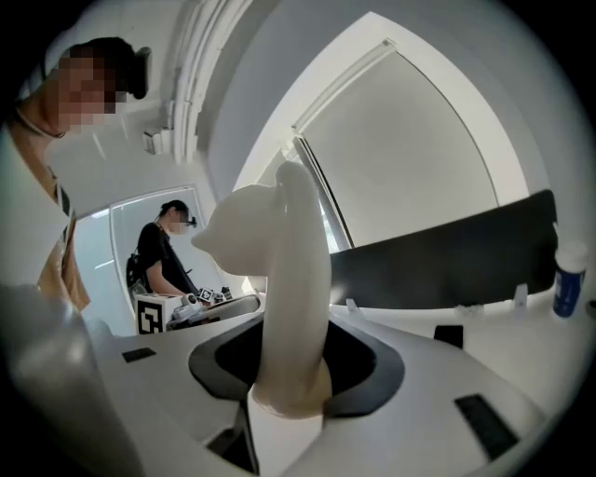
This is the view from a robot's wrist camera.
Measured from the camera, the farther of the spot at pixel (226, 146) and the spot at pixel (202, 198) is the spot at pixel (202, 198).
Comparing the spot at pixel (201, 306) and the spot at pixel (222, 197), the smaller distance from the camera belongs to the spot at pixel (201, 306).
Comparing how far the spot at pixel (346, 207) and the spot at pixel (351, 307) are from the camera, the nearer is the spot at pixel (351, 307).
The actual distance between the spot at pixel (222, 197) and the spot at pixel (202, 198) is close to 0.404 metres.
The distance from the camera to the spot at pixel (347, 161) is 0.633 metres.
